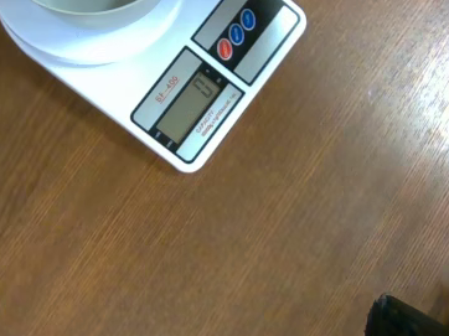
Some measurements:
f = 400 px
The remaining forward travel before the fingers are even with the scale at <197, 84> is 21.9 cm.
The TCP must translate sideways to align with the scale at <197, 84>, by 0.9 cm to the right.
